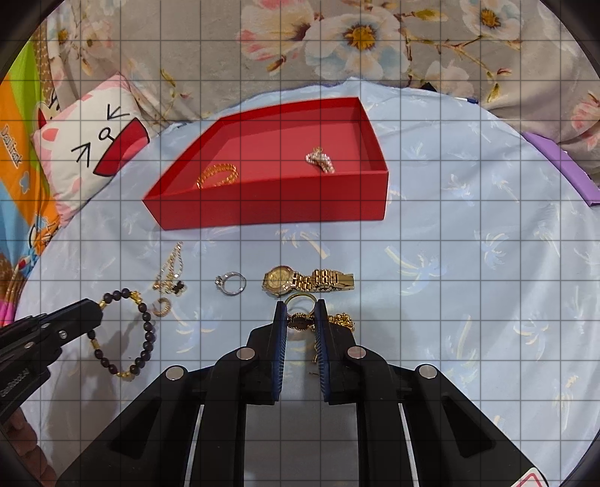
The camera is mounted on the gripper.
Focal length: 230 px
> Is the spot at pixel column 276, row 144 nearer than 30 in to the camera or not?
Yes.
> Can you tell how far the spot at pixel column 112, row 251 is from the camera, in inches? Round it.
9
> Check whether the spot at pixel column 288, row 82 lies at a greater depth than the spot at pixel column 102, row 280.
Yes.
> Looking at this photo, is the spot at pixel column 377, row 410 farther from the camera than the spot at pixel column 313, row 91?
No.
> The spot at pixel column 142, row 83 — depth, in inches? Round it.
16
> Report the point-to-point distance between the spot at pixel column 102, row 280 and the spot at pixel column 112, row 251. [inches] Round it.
2
